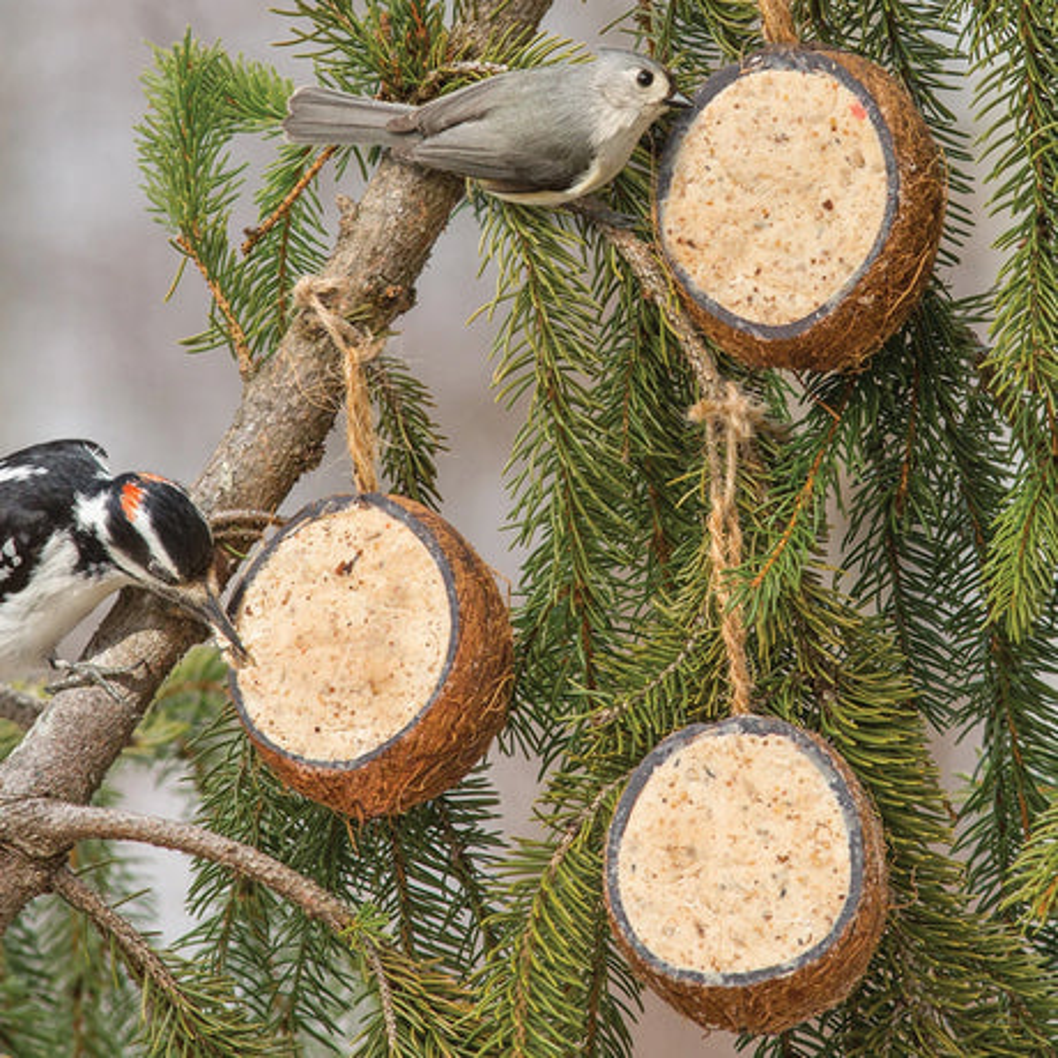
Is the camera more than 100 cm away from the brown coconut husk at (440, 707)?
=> No.
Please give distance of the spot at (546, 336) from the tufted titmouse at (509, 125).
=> roughly 8.0 cm
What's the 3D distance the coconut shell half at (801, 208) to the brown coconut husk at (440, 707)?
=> That's roughly 21.6 cm.
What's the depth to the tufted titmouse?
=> Estimated at 85.5 cm.
